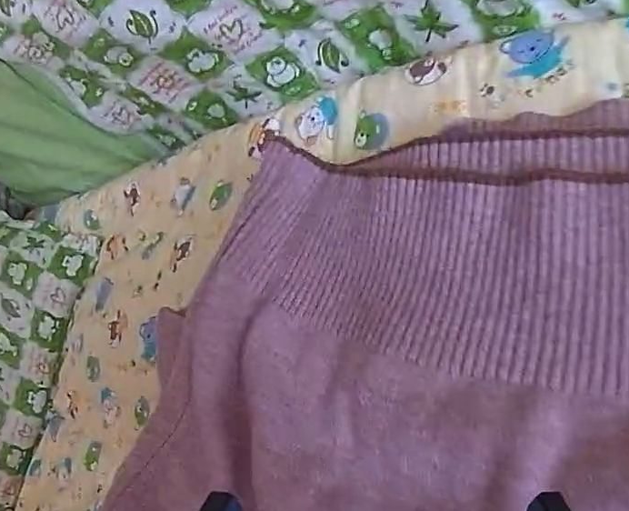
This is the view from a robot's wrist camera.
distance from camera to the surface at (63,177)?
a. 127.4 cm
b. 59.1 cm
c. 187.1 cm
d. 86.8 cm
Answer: b
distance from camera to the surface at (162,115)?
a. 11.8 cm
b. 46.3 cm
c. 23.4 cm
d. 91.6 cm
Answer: b
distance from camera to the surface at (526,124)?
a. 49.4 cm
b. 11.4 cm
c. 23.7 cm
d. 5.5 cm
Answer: c
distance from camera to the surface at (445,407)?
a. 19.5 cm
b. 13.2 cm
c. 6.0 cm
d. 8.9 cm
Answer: a
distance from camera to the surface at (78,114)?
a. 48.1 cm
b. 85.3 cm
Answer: a
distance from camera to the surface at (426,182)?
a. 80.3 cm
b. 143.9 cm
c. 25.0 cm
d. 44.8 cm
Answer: c
